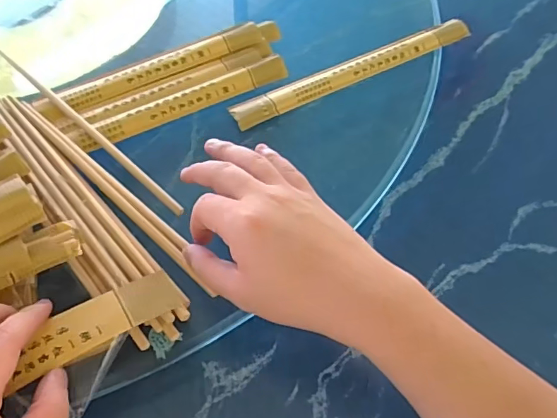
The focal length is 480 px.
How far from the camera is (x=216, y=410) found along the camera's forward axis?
0.33 m

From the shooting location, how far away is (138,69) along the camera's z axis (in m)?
0.44

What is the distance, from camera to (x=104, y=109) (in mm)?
421

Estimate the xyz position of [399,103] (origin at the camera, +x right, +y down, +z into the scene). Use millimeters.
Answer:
(112, -99, 462)

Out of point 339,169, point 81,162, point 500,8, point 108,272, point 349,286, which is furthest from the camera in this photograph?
point 500,8

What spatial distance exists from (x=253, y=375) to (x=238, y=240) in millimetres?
120

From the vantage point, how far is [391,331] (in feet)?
0.90

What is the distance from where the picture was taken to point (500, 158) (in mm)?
472

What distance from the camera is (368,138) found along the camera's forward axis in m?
0.45

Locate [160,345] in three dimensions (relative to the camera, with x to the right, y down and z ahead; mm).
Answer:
(-82, 94, 323)

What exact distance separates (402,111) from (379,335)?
24.7 cm

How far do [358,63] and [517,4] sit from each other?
0.883ft

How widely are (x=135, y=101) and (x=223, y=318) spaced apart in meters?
0.22

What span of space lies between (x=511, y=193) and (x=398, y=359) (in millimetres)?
246

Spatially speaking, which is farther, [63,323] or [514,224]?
[514,224]

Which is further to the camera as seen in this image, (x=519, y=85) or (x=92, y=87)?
(x=519, y=85)

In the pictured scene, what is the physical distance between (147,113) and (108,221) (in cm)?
11.8

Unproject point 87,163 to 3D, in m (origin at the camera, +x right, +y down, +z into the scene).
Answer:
(-0.157, -0.038, 0.384)

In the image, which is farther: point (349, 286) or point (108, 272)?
point (108, 272)

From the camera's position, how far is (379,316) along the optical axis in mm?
274

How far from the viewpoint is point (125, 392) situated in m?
0.33

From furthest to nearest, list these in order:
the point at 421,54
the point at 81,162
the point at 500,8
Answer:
the point at 500,8 > the point at 421,54 > the point at 81,162

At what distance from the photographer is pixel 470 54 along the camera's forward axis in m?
0.55
